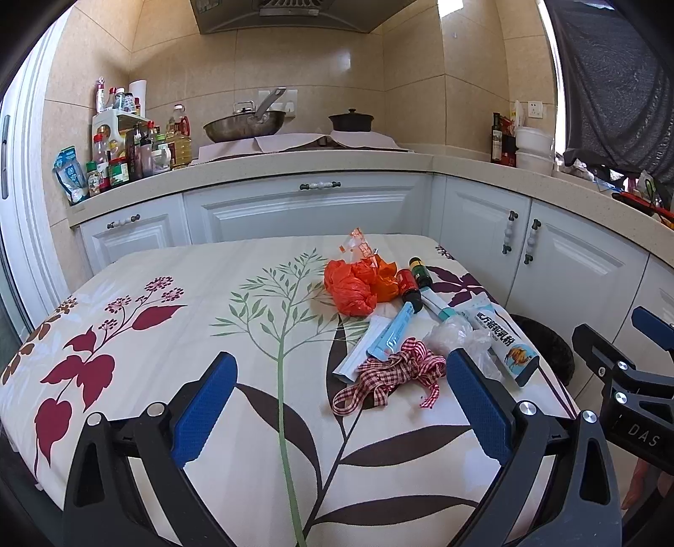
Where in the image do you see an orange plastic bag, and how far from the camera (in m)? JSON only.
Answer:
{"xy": [352, 286], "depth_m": 0.269}

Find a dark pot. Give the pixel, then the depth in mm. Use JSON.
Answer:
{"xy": [351, 120], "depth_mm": 882}

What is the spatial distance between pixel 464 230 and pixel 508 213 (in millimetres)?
191

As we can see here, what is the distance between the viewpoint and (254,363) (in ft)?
0.722

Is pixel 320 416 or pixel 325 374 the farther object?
pixel 325 374

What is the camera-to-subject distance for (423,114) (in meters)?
0.905

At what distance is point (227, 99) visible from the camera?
901mm

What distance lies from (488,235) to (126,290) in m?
0.884

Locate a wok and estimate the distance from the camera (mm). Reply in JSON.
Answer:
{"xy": [244, 126], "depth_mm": 711}

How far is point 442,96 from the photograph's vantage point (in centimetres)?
76.4

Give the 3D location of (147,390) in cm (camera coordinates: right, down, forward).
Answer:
(-18.0, 10.1, 17.5)

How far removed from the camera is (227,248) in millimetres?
483

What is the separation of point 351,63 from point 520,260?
1.240 m

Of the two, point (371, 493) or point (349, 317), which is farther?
point (349, 317)

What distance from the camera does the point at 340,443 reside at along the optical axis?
0.153m

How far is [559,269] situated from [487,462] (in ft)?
1.819

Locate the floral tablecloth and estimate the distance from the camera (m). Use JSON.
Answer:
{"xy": [169, 337], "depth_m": 0.244}

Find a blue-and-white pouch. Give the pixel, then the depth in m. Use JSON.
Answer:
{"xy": [506, 341], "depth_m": 0.190}

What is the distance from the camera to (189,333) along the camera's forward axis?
0.252 meters

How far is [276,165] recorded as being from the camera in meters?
0.629

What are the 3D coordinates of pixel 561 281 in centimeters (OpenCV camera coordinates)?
(52.7, -0.2, 44.9)

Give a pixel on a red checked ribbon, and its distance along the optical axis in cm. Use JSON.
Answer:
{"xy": [392, 375], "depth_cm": 19.0}

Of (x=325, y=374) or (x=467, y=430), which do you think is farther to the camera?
(x=325, y=374)
